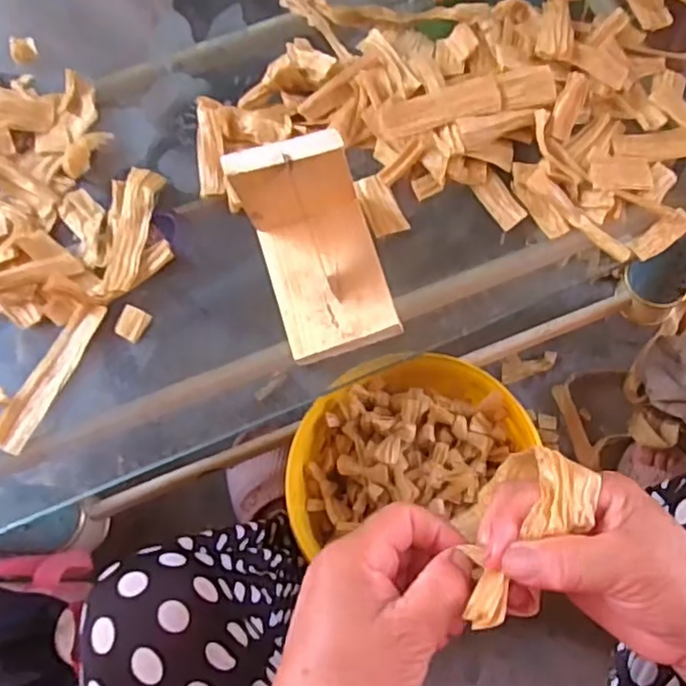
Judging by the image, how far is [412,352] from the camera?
465 millimetres

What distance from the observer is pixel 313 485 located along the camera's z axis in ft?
2.293

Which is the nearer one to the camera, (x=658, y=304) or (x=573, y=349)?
(x=658, y=304)

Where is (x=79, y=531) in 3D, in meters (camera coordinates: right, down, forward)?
(-0.283, 0.210, 0.770)

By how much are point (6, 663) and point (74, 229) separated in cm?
46.9

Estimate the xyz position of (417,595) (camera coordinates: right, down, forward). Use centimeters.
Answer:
(3.3, 10.8, 27.5)

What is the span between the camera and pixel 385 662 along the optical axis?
26.2 centimetres

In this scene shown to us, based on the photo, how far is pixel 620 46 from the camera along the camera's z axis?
0.487 meters

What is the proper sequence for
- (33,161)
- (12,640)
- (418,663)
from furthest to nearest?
(12,640) > (33,161) > (418,663)

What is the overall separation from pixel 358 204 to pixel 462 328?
4.79 inches

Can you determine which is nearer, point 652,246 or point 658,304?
point 652,246

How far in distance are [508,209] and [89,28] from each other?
509 mm

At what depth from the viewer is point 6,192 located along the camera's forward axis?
1.780 ft

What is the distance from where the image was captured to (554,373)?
88.7cm

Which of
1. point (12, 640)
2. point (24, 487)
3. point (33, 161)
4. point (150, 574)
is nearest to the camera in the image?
point (150, 574)

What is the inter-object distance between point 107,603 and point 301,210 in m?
0.278

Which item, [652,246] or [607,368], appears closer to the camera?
[652,246]

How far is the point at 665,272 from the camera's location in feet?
2.239

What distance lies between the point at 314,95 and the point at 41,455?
32.3 cm

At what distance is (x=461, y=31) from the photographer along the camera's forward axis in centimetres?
51.6

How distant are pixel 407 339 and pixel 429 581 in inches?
8.47

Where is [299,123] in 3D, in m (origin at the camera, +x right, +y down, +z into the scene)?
(-0.029, -0.167, 0.514)

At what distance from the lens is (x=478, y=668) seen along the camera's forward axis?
778mm
